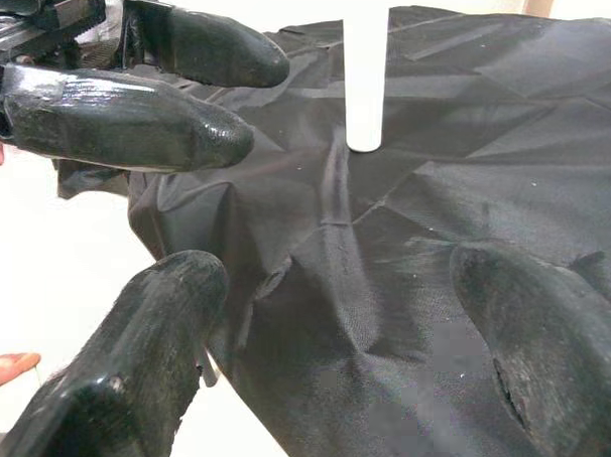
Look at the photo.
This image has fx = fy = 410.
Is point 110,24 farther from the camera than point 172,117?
Yes
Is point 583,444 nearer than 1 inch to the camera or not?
No
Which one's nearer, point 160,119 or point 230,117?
Point 160,119
